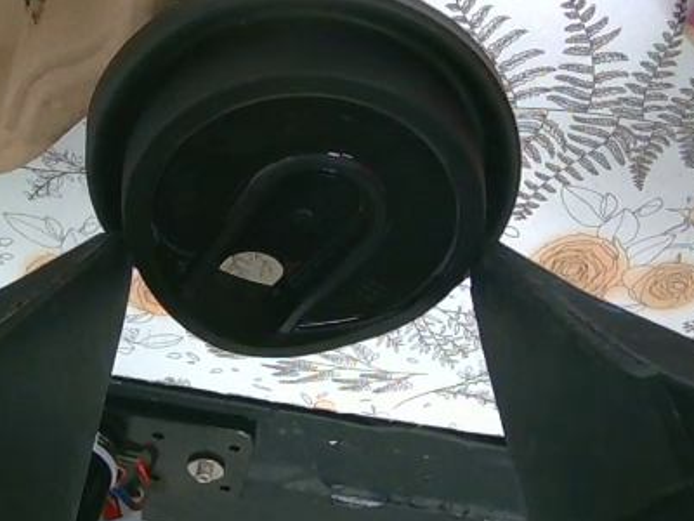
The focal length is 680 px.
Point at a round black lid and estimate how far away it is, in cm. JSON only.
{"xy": [304, 162], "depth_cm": 12.9}
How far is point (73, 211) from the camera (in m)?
0.275
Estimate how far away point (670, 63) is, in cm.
22.4
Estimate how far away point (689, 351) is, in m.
0.085
